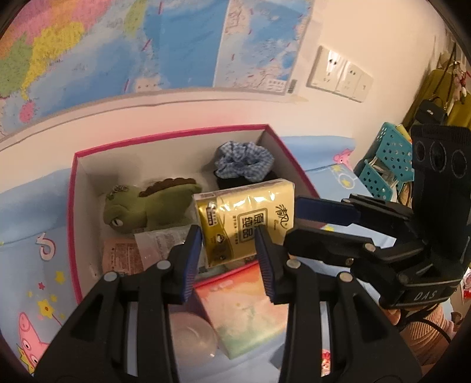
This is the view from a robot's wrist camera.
Which side of the image centre is crowded by the green plush at pixel <131, 208>, left or right?
left
If air were blown at the green plush at pixel <131, 208> from the outside inward toward the photo's middle, which way would the green plush at pixel <131, 208> be pushed, right or left?
right
